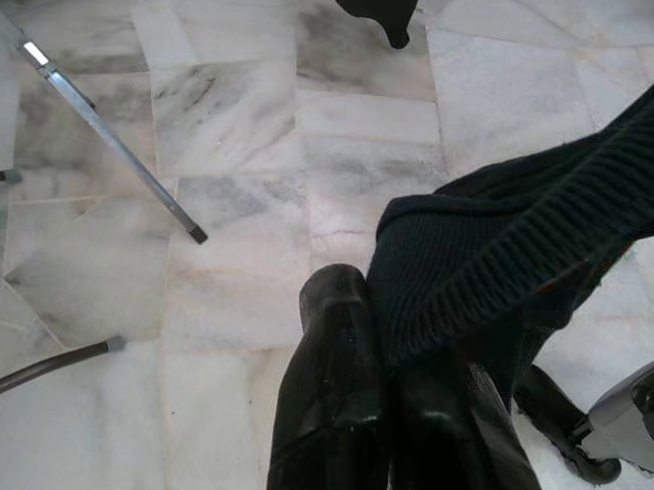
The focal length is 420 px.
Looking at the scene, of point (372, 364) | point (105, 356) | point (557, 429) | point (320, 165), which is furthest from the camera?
point (320, 165)

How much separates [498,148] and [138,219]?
75.0 cm

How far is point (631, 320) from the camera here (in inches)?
27.78

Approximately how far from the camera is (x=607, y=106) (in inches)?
35.11

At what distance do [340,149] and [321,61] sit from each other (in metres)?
0.252

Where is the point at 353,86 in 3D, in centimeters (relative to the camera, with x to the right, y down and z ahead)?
(5.0, -36.3, 93.2)

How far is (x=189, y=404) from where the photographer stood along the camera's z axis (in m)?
0.684

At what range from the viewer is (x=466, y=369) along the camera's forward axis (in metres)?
0.063

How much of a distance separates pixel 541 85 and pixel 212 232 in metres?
0.788

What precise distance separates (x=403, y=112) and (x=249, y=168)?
0.354 meters

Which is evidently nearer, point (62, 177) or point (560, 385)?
point (560, 385)

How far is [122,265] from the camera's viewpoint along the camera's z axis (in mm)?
782

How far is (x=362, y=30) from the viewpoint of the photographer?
999 mm

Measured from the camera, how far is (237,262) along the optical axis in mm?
777

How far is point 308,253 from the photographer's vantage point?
2.559ft

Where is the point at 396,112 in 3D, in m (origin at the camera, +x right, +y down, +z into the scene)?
(0.144, -0.292, 0.900)

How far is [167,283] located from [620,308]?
813mm

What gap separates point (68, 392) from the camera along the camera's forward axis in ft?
2.295

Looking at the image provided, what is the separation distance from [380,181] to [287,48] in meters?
0.427

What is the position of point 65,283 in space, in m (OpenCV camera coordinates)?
(-0.503, 0.071, 0.776)

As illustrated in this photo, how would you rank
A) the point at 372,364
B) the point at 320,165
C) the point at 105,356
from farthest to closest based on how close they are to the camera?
1. the point at 320,165
2. the point at 105,356
3. the point at 372,364

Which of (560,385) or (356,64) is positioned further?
(356,64)

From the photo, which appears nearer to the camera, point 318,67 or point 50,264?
point 50,264
